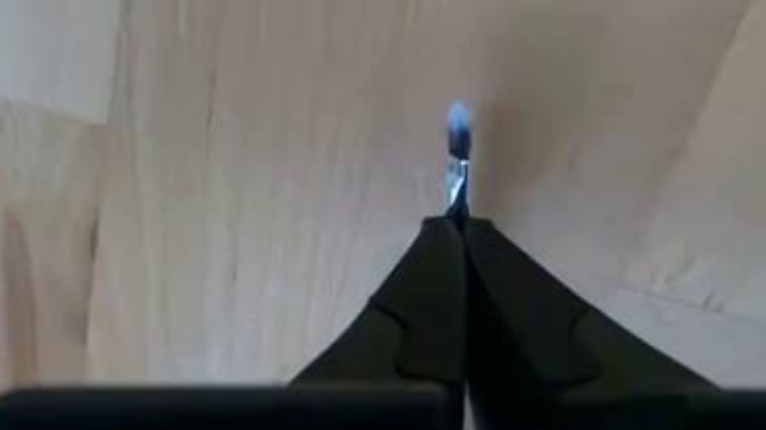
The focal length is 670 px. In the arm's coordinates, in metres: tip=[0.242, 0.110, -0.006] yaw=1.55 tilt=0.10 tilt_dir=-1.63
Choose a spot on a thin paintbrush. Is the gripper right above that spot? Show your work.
Thin paintbrush: at (458, 140)
Where the gripper would land: (465, 228)
Gap right in the picture: about -0.002 m
Gap up in the picture: about 0.016 m
Picture right, in the arm's axes = (cos(yaw), sin(yaw)) = (cos(1.55), sin(1.55)) = (0.021, 1.000)
Picture up, in the arm's axes = (-sin(yaw), cos(yaw)) = (-1.000, 0.021)
Move = gap right * picture right + gap up * picture up = -0.002 * (0.021, 1.000) + 0.016 * (-1.000, 0.021) = (-0.016, -0.002) m
Goal = tip + move = (0.242, 0.110) + (-0.016, -0.002) = (0.226, 0.108) m
Length of the move = sqrt((-0.016)^2 + (-0.002)^2) = 0.016 m
Lined up (within 0.02 m)? 0.016 < 0.02, so yes
